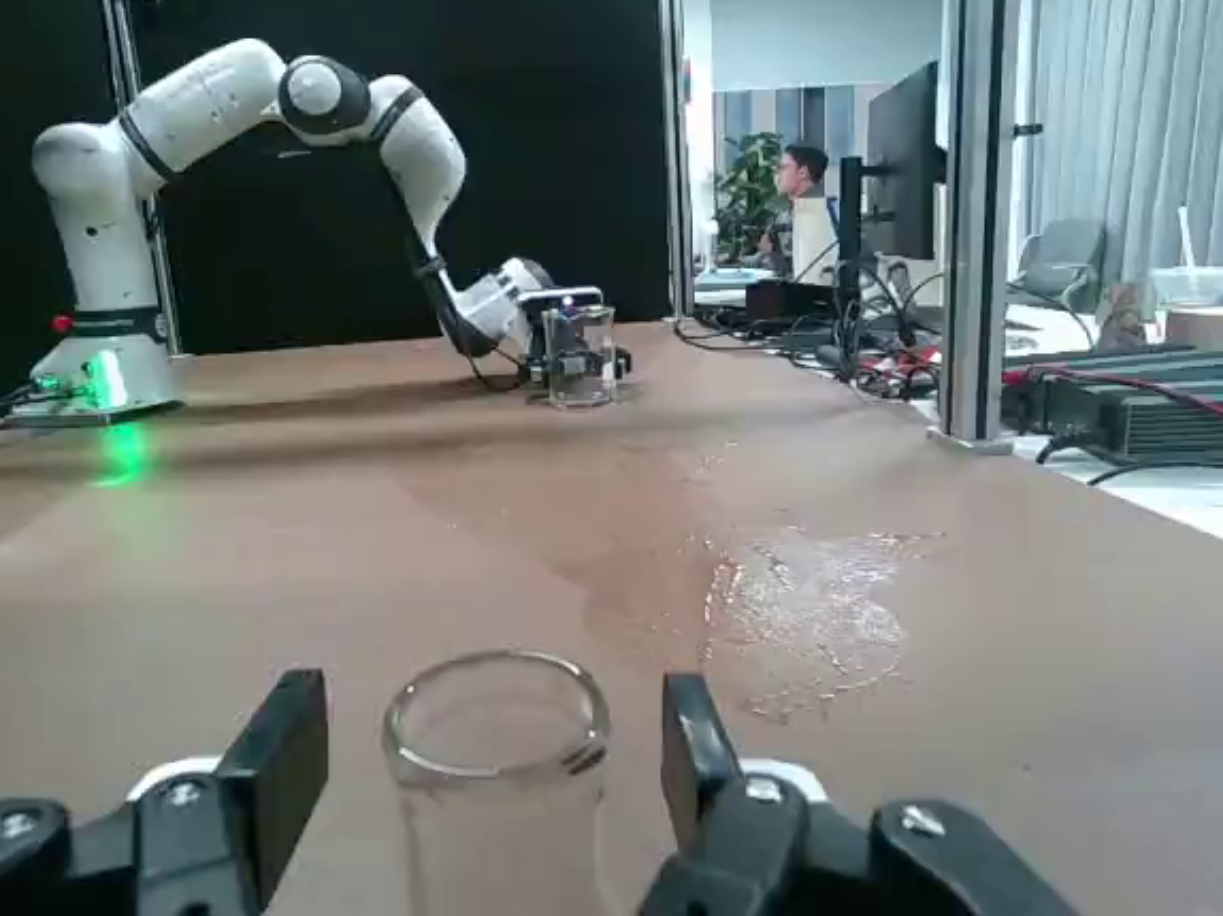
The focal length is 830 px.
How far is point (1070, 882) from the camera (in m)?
0.265
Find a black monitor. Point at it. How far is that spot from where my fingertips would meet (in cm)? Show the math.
Where the fingertips would meet: pixel (498, 697), depth ≈ 15.6 cm
Black monitor: pixel (908, 165), depth ≈ 147.2 cm
Ahead = object depth - fingertip depth = 147.2 - 15.6 = 131.6 cm
Right of the fingertips ≈ 66.2 cm
Down from the fingertips ≈ -49.1 cm
Total distance = √(ahead² + right² + down²) = √(131.6² + 66.2² + (-49.1)²) = 155.3 cm
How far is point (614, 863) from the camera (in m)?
0.285
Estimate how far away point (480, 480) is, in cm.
75.2
